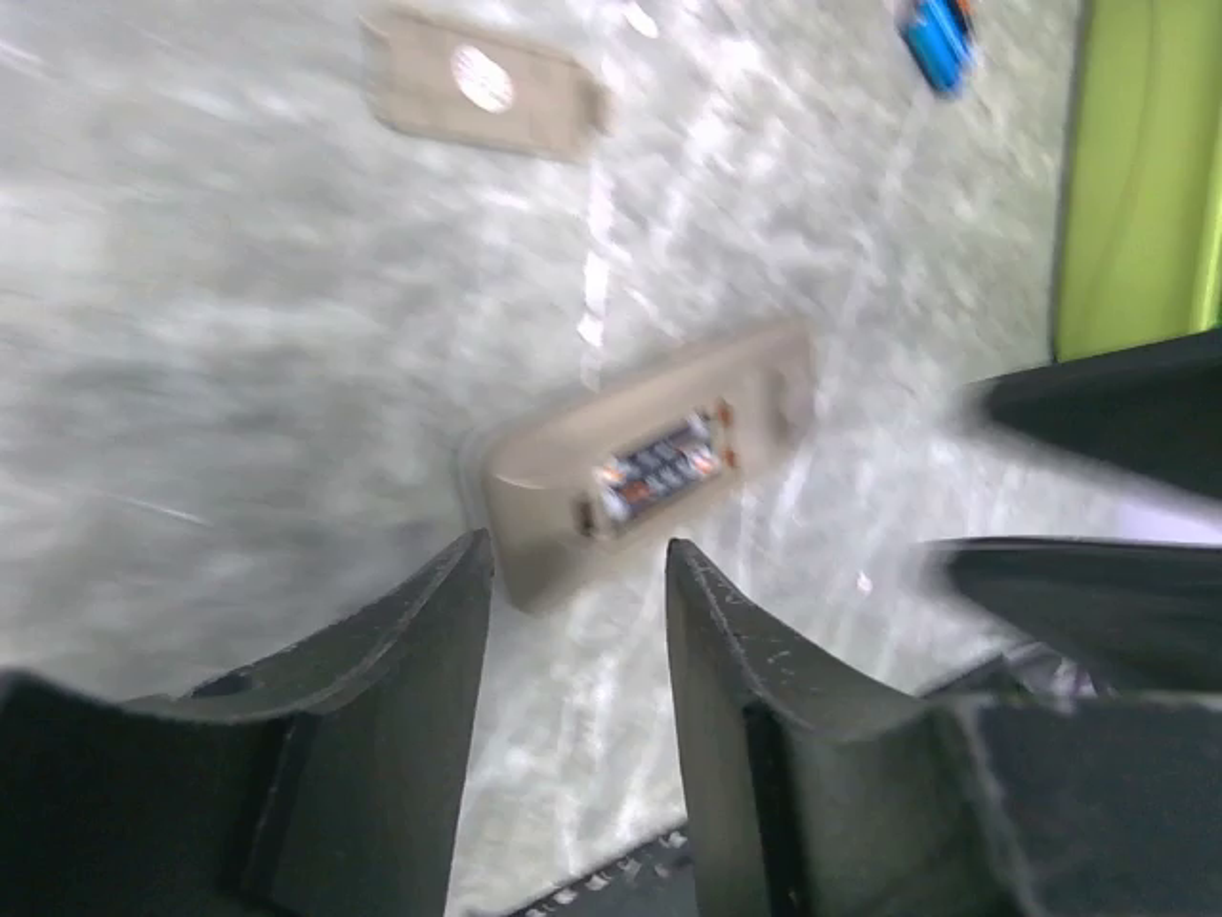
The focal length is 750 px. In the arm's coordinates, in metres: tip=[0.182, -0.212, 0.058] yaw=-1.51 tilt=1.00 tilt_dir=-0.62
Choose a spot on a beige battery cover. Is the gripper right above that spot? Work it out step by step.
Beige battery cover: pixel (447, 77)
Spot straight below the gripper: (448, 511)
Offset right in the picture ~ 0.001 m
Offset up in the picture ~ 0.100 m
Picture right, in the arm's axes = (cos(yaw), sin(yaw)) = (cos(-1.51), sin(-1.51)) = (0.061, -0.998)
Picture up, in the arm's axes = (-sin(yaw), cos(yaw)) = (0.998, 0.061)
Move = offset right * picture right + offset up * picture up = 0.001 * (0.061, -0.998) + 0.100 * (0.998, 0.061) = (0.100, 0.005) m
New position = tip + move = (0.182, -0.212) + (0.100, 0.005) = (0.282, -0.207) m
Length of the move = sqrt(0.100**2 + 0.005**2) = 0.100 m
Lined up (within 0.02 m)? 0.100 >= 0.02, so no
